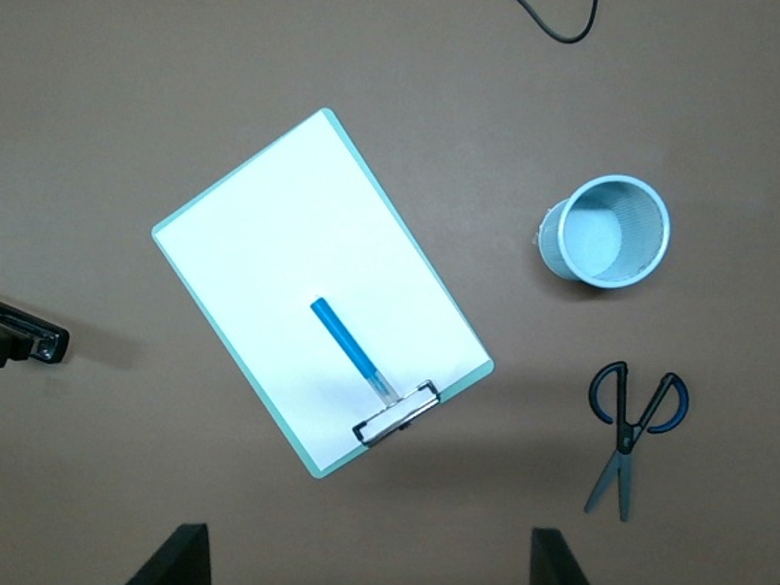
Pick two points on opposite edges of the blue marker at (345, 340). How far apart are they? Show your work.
Real size ≈ 12.7 cm
Edges: (316, 302), (394, 403)
Size in the image = √((394 − 316)² + (403 − 302)²) = 128 px
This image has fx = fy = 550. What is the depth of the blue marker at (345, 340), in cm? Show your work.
Distance from the camera = focal length × real size / size in the image = 550 × 12.7 / 128 = 54.6 cm
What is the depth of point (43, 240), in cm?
56.5
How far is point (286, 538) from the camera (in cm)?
58.1
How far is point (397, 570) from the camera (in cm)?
57.8
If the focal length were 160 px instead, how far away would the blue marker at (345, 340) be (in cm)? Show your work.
Distance from the camera = focal length × real size / size in the image = 160 × 12.7 / 128 = 15.9 cm
